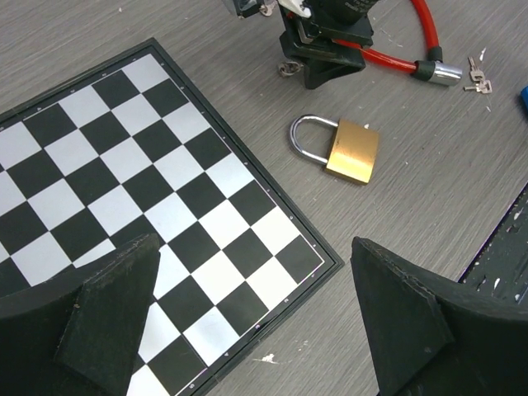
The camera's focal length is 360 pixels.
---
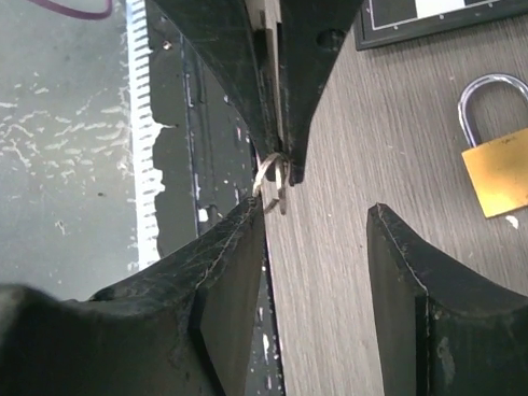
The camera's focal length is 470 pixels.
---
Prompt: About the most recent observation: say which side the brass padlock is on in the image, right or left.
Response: Right.

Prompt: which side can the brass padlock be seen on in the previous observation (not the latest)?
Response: Right.

